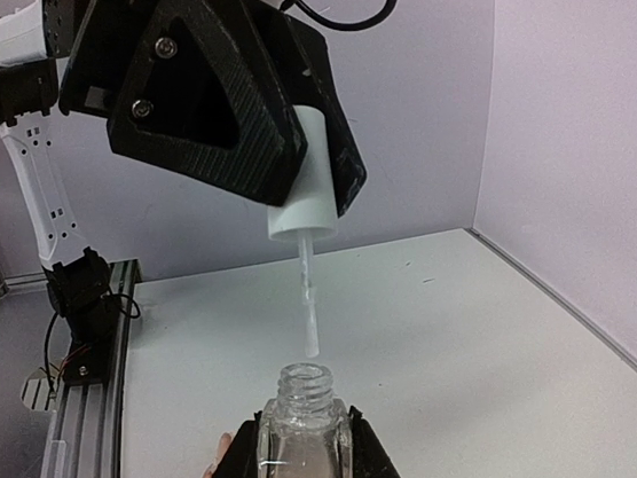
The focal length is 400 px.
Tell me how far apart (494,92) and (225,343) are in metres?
0.720

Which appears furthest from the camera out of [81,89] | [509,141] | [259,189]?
[509,141]

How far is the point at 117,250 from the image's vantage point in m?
0.679

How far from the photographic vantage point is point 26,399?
408 mm

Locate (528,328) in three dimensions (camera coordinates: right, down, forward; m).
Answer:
(0.336, 0.143, 0.561)

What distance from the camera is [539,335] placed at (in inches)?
21.53

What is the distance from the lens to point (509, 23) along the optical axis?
2.142ft

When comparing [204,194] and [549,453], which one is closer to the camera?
[549,453]

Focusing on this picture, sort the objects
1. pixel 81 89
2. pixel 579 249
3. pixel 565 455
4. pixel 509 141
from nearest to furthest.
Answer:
pixel 81 89
pixel 565 455
pixel 579 249
pixel 509 141

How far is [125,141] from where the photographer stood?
11.1cm

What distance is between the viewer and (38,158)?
1.243 feet

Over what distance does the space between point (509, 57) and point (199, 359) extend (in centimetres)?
78.6

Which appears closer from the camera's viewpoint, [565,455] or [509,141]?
[565,455]

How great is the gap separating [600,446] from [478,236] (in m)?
0.579

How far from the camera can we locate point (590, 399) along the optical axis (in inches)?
16.56

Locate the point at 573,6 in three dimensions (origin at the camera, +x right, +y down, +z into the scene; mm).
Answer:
(438, -392, 495)

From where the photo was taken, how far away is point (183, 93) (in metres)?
0.112

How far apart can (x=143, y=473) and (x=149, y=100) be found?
0.410m

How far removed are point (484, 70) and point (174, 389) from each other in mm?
817

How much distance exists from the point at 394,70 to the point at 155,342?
62.3 centimetres

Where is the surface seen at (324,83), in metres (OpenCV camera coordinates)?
(0.002, -0.045, 0.109)

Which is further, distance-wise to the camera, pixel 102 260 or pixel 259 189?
pixel 102 260

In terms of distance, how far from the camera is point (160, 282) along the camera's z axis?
0.684 metres
